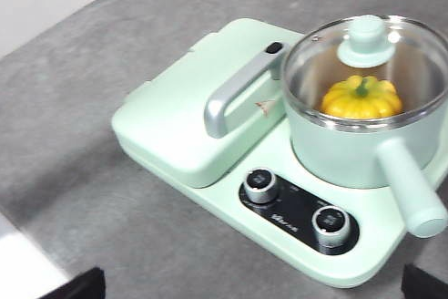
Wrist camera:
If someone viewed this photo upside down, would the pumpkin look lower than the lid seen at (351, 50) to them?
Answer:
No.
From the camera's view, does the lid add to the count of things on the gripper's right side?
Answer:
Yes.
